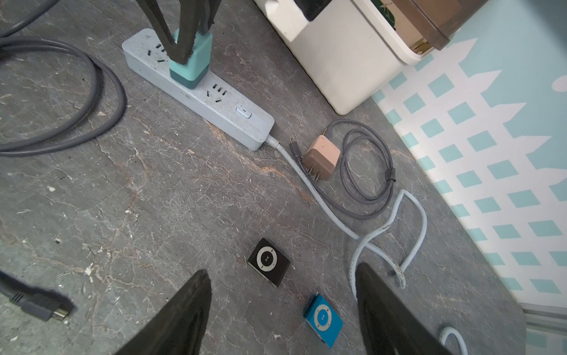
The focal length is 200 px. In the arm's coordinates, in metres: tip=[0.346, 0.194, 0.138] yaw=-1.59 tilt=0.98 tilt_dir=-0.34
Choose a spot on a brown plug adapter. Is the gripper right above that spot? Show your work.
Brown plug adapter: pixel (319, 159)
Spot straight below the gripper: (226, 278)
Gap right in the image ≈ 0.102 m
Gap up in the image ≈ 0.135 m
Image right, in the arm's axes = (cos(yaw), sin(yaw)) = (cos(-1.59), sin(-1.59)) = (-0.019, -1.000)
Image up, in the arm's axes = (-sin(yaw), cos(yaw)) = (1.000, -0.019)
Move = gap right * image right + gap up * image up = 0.102 * (-0.019, -1.000) + 0.135 * (1.000, -0.019) = (0.133, -0.105) m
Target = tip + move = (0.346, 0.194) + (0.133, -0.105) = (0.479, 0.089) m
Length of the move = sqrt(0.133^2 + (-0.105)^2) = 0.169 m
Lined up (within 0.02 m)? 0.169 >= 0.02, so no
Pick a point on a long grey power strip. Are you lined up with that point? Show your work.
Long grey power strip: pixel (215, 100)
Spot straight below the gripper: (226, 278)
Gap right in the image ≈ -0.040 m
Gap up in the image ≈ 0.170 m
Image right, in the arm's axes = (cos(yaw), sin(yaw)) = (cos(-1.59), sin(-1.59)) = (-0.019, -1.000)
Image up, in the arm's axes = (-sin(yaw), cos(yaw)) = (1.000, -0.019)
Move = gap right * image right + gap up * image up = -0.040 * (-0.019, -1.000) + 0.170 * (1.000, -0.019) = (0.171, 0.037) m
Target = tip + move = (0.346, 0.194) + (0.171, 0.037) = (0.517, 0.231) m
Length of the move = sqrt(0.171^2 + 0.037^2) = 0.175 m
Lined up (within 0.02 m)? 0.175 >= 0.02, so no
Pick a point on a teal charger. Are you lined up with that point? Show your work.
Teal charger: pixel (187, 74)
Spot straight below the gripper: (226, 278)
Gap right in the image ≈ -0.071 m
Gap up in the image ≈ 0.172 m
Image right, in the arm's axes = (cos(yaw), sin(yaw)) = (cos(-1.59), sin(-1.59)) = (-0.019, -1.000)
Image up, in the arm's axes = (-sin(yaw), cos(yaw)) = (1.000, -0.019)
Move = gap right * image right + gap up * image up = -0.071 * (-0.019, -1.000) + 0.172 * (1.000, -0.019) = (0.173, 0.068) m
Target = tip + move = (0.346, 0.194) + (0.173, 0.068) = (0.519, 0.262) m
Length of the move = sqrt(0.173^2 + 0.068^2) = 0.186 m
Lined up (within 0.02 m)? 0.186 >= 0.02, so no
